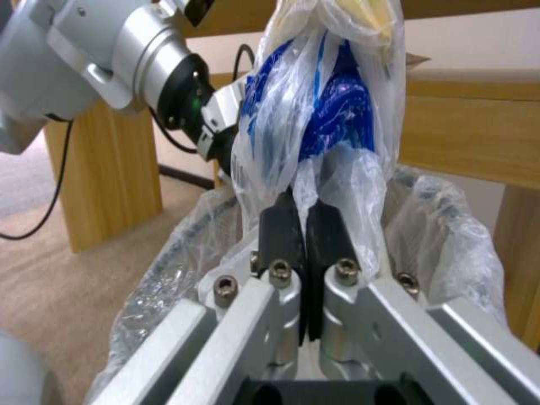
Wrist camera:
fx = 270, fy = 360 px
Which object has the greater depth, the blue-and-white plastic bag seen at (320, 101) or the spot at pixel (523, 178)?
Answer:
That would be the spot at pixel (523, 178).
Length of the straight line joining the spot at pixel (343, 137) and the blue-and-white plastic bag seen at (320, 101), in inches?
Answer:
About 0.7 in, straight-line.
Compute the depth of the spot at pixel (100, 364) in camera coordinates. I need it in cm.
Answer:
Looks like 66.0 cm.
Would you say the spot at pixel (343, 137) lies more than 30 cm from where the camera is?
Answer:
Nope.
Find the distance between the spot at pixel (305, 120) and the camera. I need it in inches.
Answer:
The depth is 5.4 in.
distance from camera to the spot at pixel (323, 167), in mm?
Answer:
The camera is 143 mm from the spot at pixel (323, 167).
